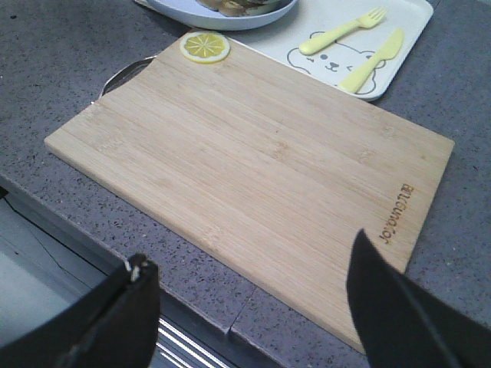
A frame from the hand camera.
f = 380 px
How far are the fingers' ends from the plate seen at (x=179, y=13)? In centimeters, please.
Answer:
41.7
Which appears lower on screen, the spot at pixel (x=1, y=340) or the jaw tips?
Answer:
the spot at pixel (x=1, y=340)
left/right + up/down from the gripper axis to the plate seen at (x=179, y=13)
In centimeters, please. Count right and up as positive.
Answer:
-8.2, 9.3
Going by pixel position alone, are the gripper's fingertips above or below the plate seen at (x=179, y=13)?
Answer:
below
